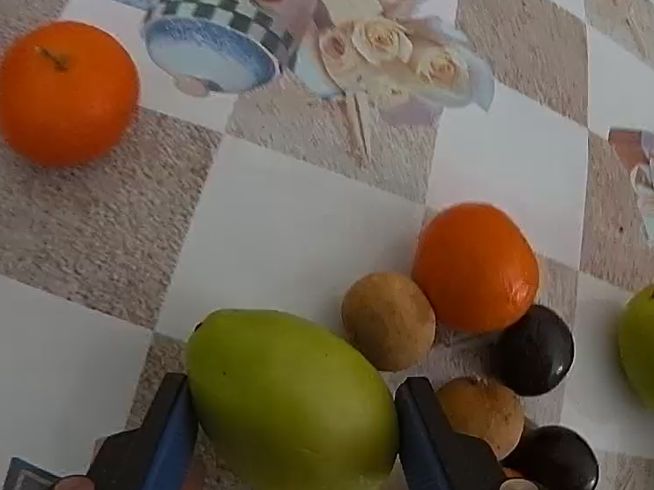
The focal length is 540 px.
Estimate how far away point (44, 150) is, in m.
0.123
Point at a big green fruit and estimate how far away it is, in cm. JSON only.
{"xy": [297, 413], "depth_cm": 9.7}
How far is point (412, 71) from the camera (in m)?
0.177
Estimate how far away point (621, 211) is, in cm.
18.6
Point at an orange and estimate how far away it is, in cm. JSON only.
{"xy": [473, 265], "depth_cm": 13.0}
